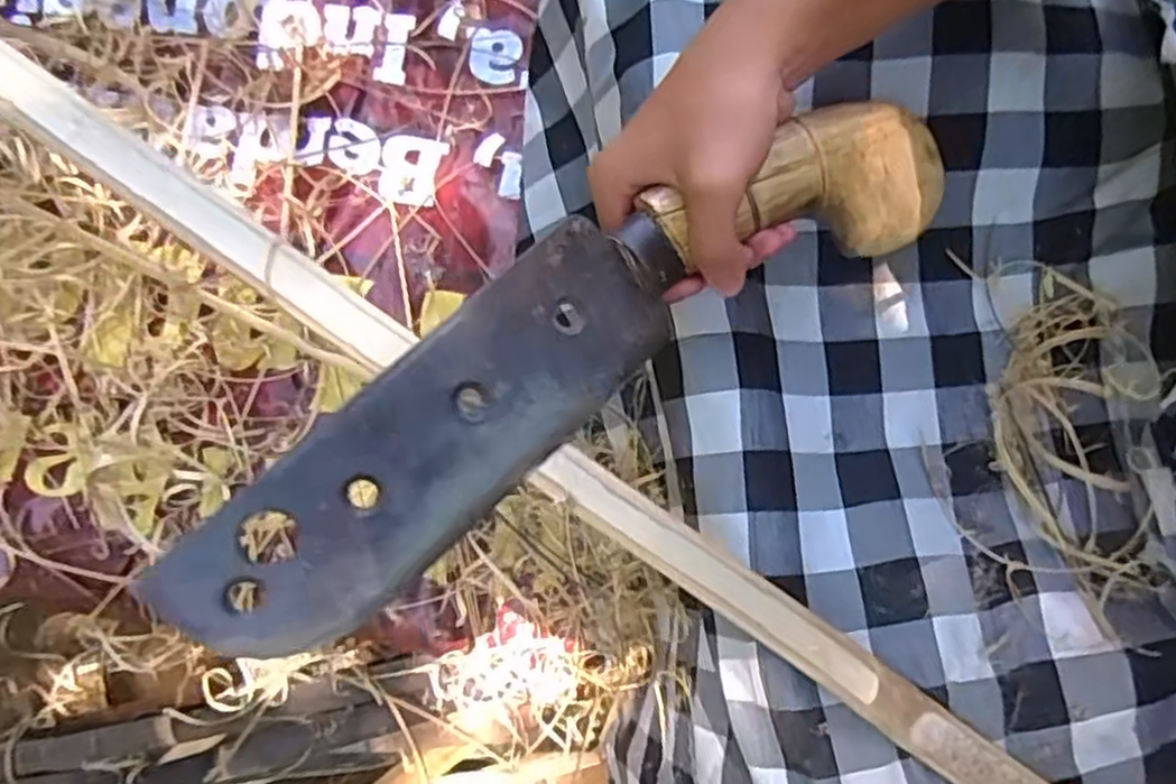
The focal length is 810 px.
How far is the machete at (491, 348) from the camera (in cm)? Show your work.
Opposite edges: (172, 627), (907, 114)
True span ≈ 38.6 cm
Span in the image = √((907 - 172)² + (627 - 114)²) = 896 px
Distance from the camera = focal length × true span / span in the image = 810 × 38.6 / 896 = 34.9 cm
